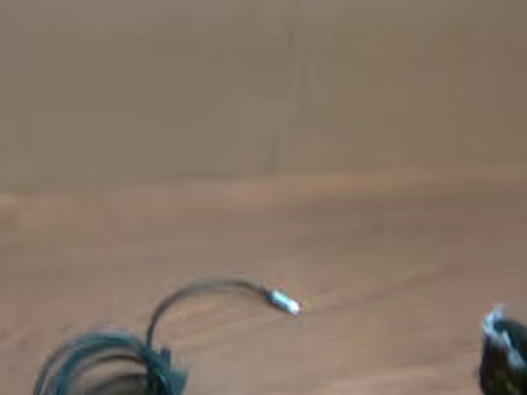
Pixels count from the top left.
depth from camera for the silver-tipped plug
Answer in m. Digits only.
0.520
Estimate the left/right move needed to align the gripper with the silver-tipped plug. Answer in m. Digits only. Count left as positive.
-0.050
